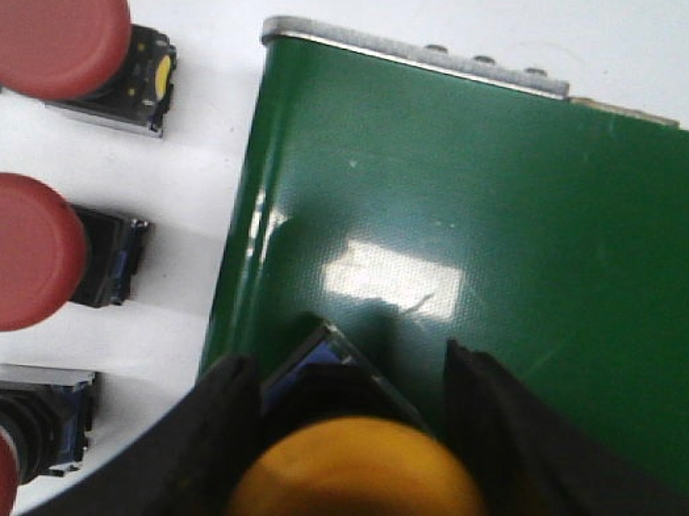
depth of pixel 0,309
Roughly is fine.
0.15 m.
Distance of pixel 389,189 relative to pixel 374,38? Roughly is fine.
0.04 m.
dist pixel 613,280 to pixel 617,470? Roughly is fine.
0.10 m.
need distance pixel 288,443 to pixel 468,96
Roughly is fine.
0.11 m.
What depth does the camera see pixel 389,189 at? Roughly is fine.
0.17 m.
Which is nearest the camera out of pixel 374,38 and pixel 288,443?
Pixel 288,443.
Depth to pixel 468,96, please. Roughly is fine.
0.17 m.
